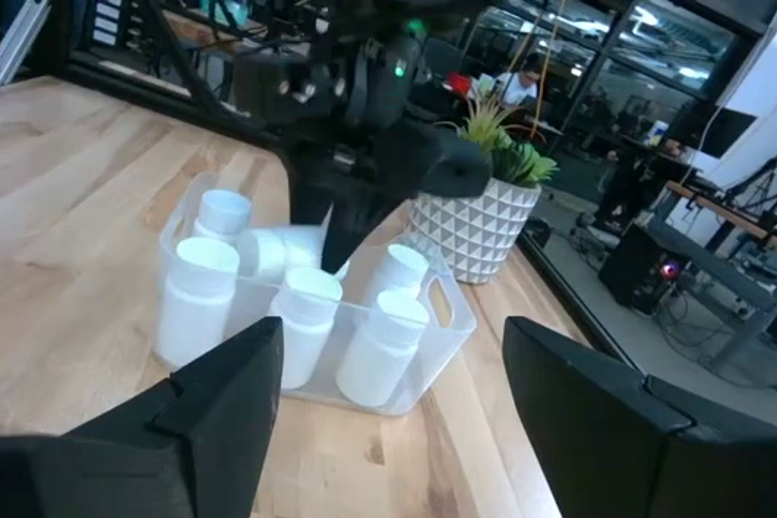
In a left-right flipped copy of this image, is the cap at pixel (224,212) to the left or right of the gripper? Right.
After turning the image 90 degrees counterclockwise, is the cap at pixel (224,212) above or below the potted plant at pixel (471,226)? Below.
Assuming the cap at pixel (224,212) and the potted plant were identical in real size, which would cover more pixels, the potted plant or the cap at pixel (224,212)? The cap.
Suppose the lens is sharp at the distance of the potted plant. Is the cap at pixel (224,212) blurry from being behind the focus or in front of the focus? In front of the focus.
